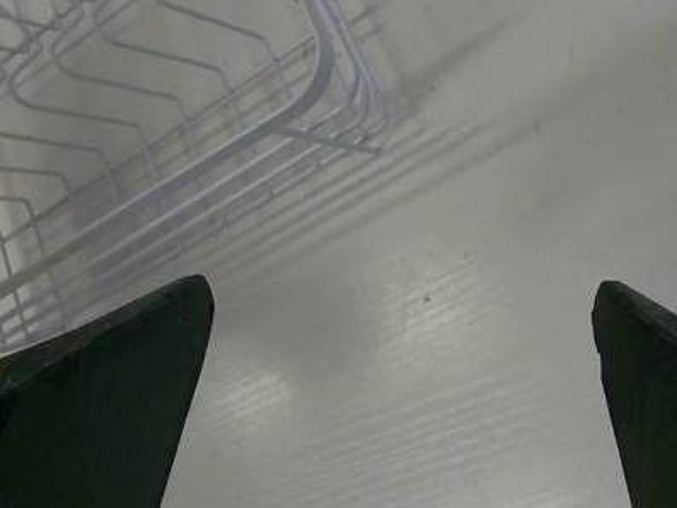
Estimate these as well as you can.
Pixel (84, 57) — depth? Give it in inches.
Around 17.1 in.
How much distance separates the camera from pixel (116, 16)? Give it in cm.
Around 42.4 cm.
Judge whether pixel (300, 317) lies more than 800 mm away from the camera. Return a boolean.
false
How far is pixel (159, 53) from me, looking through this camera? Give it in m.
Somewhere near 0.401 m.
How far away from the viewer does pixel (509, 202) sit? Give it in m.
Roughly 0.306 m from the viewpoint.
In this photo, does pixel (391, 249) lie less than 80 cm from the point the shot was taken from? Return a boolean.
true
